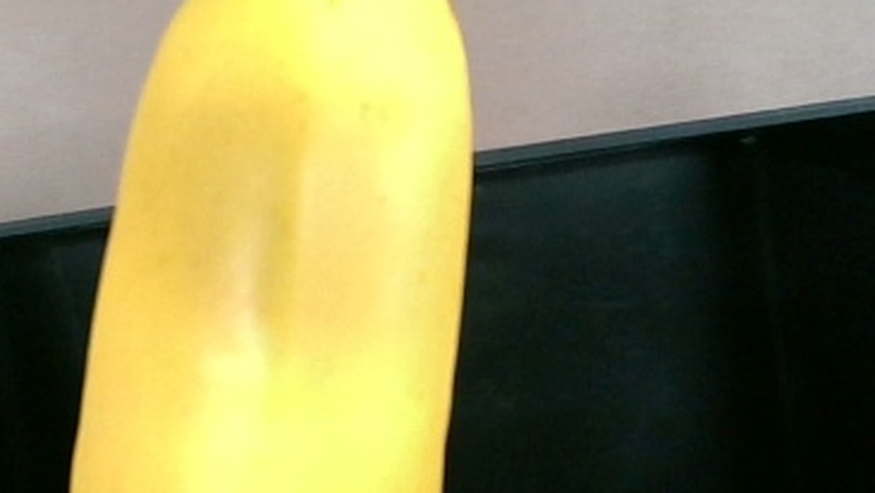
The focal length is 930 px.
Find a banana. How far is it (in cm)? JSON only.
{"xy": [276, 360], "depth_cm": 9.9}
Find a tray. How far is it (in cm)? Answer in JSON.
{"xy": [694, 360], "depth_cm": 35.2}
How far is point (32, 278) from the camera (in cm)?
36.5
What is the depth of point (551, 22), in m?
0.349
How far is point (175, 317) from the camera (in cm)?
10.4
